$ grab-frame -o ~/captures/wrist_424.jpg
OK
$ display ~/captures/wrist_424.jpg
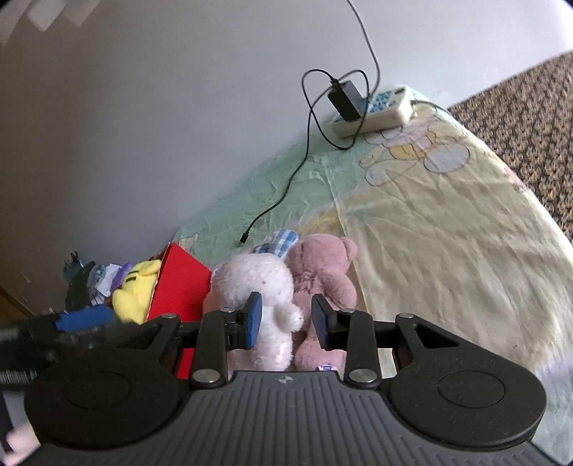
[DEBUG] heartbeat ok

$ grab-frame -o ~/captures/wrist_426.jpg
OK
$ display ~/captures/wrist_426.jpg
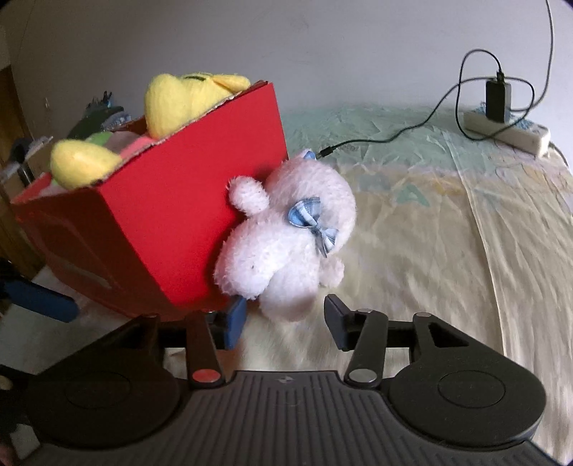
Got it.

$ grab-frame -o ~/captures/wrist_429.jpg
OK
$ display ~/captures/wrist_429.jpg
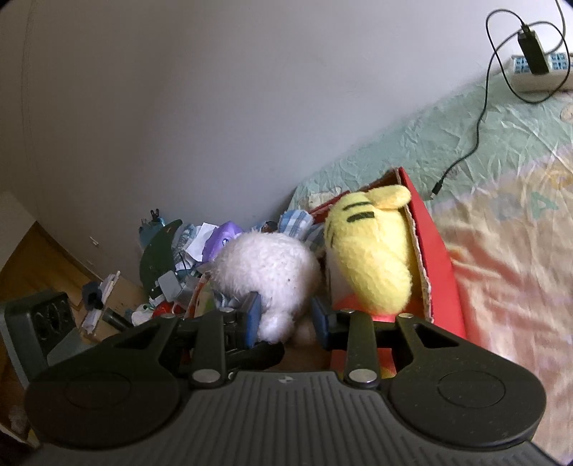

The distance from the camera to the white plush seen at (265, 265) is 0.150 metres.
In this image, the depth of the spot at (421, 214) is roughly 0.169 metres.
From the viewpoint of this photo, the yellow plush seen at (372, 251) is 0.131 metres away.
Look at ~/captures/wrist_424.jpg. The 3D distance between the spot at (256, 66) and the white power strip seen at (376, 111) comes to 0.296 metres.
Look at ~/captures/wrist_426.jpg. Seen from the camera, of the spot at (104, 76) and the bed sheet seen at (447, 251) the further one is the spot at (104, 76).
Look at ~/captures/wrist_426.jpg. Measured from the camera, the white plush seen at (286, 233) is 0.150 metres away.
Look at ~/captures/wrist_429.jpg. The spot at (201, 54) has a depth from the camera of 0.494 metres.
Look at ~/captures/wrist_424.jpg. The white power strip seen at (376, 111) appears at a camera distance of 0.395 metres.
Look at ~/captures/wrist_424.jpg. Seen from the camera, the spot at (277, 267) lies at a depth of 0.229 metres.
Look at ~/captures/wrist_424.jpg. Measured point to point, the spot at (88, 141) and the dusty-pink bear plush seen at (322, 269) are 0.733 metres apart.
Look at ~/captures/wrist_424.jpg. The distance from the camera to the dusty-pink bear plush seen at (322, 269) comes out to 0.254 metres.
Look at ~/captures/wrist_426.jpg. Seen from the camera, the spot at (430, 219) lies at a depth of 0.201 metres.
